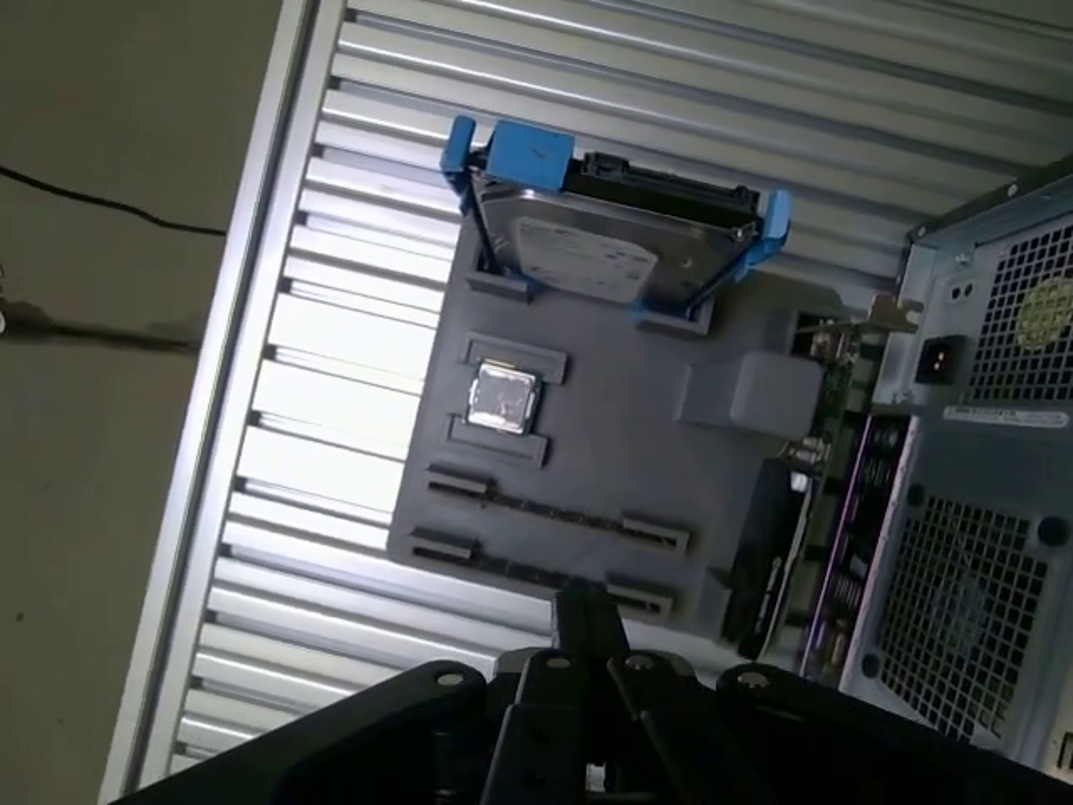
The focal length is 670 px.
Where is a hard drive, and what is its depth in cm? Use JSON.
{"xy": [611, 254], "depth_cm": 26.8}
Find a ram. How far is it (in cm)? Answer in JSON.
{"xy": [559, 512], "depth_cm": 36.8}
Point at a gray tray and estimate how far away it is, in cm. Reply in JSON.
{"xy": [589, 420], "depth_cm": 36.8}
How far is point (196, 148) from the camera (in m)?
1.16
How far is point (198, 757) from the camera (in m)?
0.39
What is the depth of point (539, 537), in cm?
37.0
